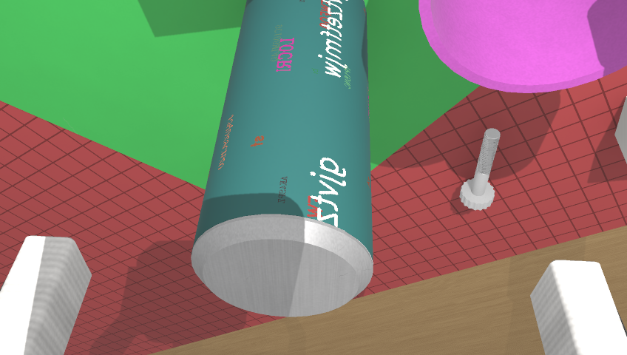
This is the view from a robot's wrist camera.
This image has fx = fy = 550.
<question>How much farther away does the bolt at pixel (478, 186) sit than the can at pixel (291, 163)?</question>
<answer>Roughly 16.0 cm farther from the camera.</answer>
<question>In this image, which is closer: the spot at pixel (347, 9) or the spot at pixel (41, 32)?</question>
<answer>The spot at pixel (347, 9) is nearer the lens.</answer>
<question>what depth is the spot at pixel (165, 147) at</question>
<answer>About 31.7 cm.</answer>
